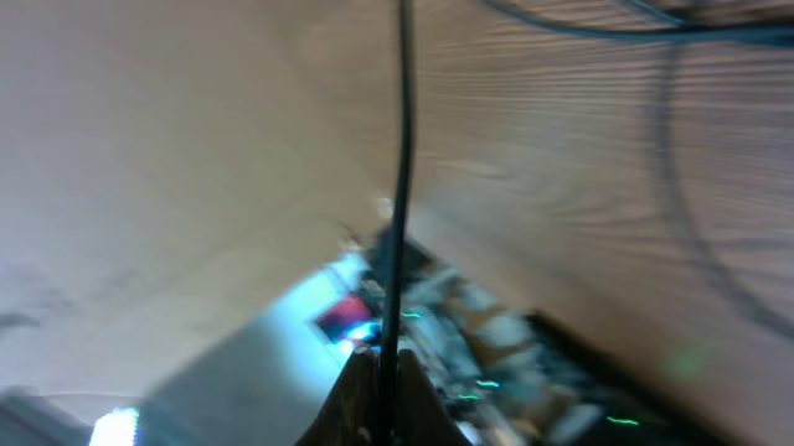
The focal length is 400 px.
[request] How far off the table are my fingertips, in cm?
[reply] The drop is 15 cm.
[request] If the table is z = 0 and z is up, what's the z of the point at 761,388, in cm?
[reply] Its height is 0 cm.
